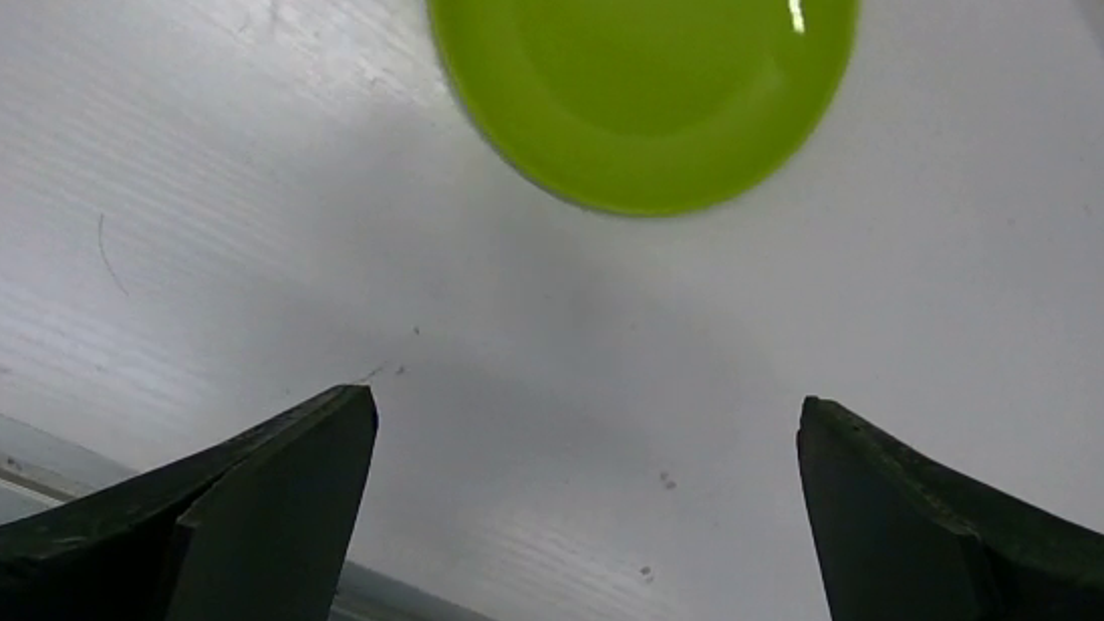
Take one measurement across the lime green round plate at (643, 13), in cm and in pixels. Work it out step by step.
True size ≈ 15.2 cm
Edge pixels: (432, 24), (857, 24)
Apparent size = 857 - 432 = 425 px
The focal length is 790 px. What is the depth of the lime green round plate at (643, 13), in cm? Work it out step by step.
Distance = focal length × true size / apparent size = 790 × 15.2 / 425 = 28.3 cm
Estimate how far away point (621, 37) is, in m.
0.274
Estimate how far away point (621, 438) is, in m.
0.312
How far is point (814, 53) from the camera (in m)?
0.290
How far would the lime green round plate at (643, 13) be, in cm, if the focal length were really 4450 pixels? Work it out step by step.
Distance = focal length × true size / apparent size = 4450 × 15.2 / 425 = 159.2 cm
